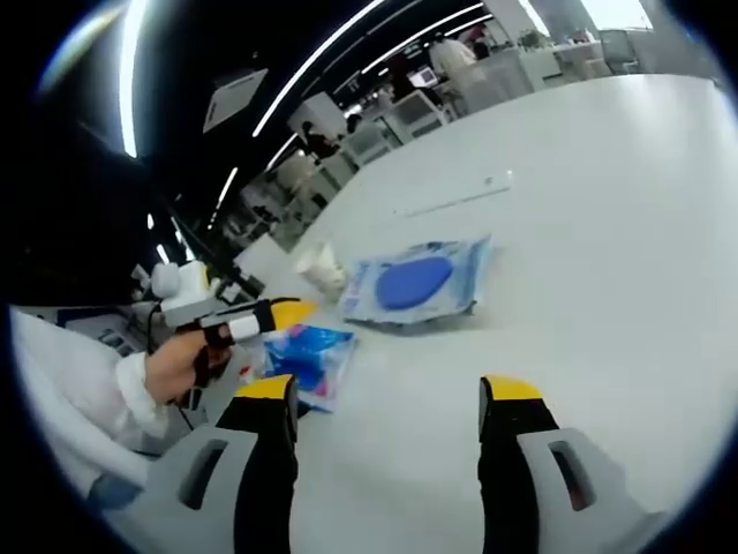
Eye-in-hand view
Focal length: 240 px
Camera distance of point (x=519, y=253)? approximately 0.23 m
Verify: point (x=451, y=105) has smaller depth from the camera than point (x=384, y=135). yes
I'd like to know the distance between point (x=384, y=135) and point (x=363, y=135). approximately 0.27 m
Which one is farther, camera-wise: point (x=363, y=135) or point (x=334, y=144)? point (x=334, y=144)
